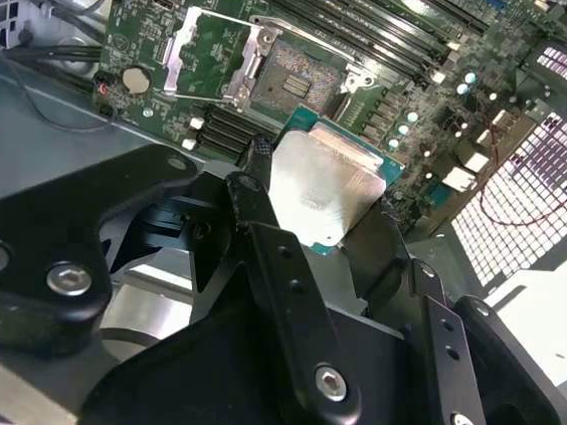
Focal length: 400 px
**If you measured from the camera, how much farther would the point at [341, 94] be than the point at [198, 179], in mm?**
201 mm.

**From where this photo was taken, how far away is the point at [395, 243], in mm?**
128 mm.

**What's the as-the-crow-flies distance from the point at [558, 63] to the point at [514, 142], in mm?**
60 mm.

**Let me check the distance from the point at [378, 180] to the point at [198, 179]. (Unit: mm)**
70 mm.

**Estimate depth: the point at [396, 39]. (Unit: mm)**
283 mm.

